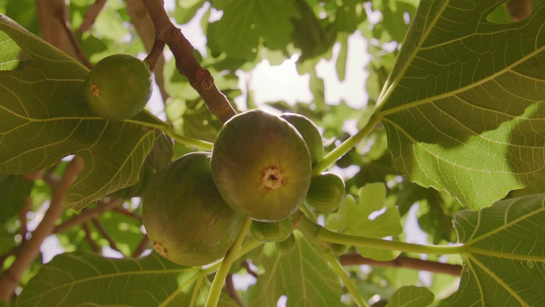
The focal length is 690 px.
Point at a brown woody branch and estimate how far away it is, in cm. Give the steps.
Location: (403, 263)
Edges: (339, 258), (461, 268)
Apparent size = √((461 - 339)² + (268 - 258)²) = 122 px
True size ≈ 8.5 cm
Depth = focal length · true size / apparent size = 690 · 8.5 / 122 = 48.1 cm
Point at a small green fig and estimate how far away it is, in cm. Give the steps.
Location: (326, 192)
Edges: (315, 208), (338, 175)
Apparent size = √((338 - 315)² + (208 - 175)²) = 40 px
True size ≈ 1.9 cm
Depth = focal length · true size / apparent size = 690 · 1.9 / 40 = 32.8 cm
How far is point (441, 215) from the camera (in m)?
0.557
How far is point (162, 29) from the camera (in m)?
0.332
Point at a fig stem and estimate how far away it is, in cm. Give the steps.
Location: (371, 243)
Edges: (296, 228), (463, 253)
Apparent size = √((463 - 296)² + (253 - 228)²) = 169 px
True size ≈ 8.6 cm
Depth = focal length · true size / apparent size = 690 · 8.6 / 169 = 35.1 cm
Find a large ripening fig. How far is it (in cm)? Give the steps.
Location: (188, 212)
Edges: (173, 162), (205, 264)
Apparent size = √((205 - 173)² + (264 - 162)²) = 107 px
True size ≈ 4.6 cm
Depth = focal length · true size / apparent size = 690 · 4.6 / 107 = 29.7 cm
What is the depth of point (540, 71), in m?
0.312
